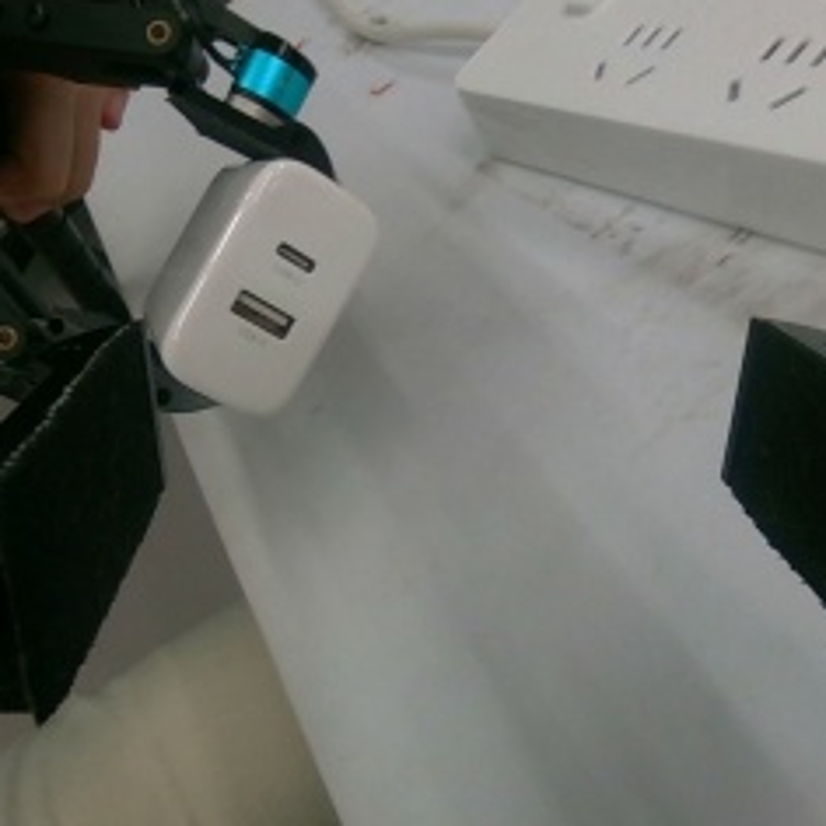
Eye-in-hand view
Query: Quick check: width of the white charger?
A) 7 cm
B) 3 cm
C) 5 cm
Result: B
Query: depth from camera for the white charger
A) 28 cm
B) 14 cm
Result: B
